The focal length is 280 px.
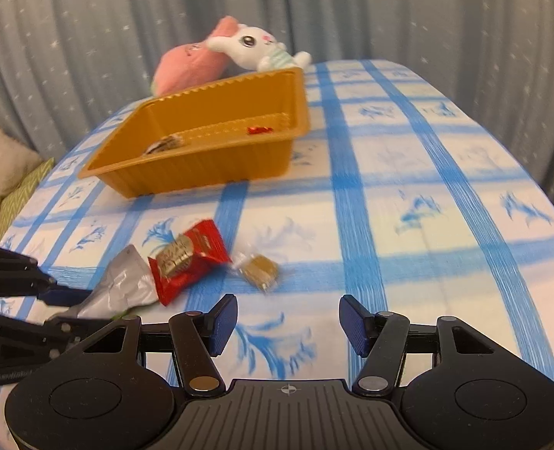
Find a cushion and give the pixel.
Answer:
(0, 165)

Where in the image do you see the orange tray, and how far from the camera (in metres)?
[196, 181], 0.305 metres

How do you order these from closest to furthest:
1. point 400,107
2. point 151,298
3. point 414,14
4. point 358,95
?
1. point 151,298
2. point 400,107
3. point 358,95
4. point 414,14

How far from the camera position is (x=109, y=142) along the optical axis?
0.33m

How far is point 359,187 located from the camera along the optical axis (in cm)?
26.4

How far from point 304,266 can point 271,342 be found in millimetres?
63

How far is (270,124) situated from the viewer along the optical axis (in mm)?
391

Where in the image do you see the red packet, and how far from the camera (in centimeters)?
(186,255), 19.9 centimeters

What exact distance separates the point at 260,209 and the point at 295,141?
0.13 m

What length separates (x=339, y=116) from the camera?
0.38 m

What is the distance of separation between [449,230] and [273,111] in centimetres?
30.2

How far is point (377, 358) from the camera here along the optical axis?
0.06 metres

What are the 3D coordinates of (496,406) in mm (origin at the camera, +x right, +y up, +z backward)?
(45, -38, -38)

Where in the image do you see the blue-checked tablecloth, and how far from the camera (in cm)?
(424, 204), 23.2 cm

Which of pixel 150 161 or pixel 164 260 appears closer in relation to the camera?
pixel 164 260

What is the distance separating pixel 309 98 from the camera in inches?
17.90

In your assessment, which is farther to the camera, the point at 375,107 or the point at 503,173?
the point at 375,107

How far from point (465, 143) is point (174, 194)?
14.04 inches

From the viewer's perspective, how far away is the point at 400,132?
12.92 inches

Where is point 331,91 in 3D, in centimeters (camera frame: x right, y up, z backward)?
(9.6, 24.1, -47.0)

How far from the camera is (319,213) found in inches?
9.78

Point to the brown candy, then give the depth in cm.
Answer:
(259, 270), 20.2 cm
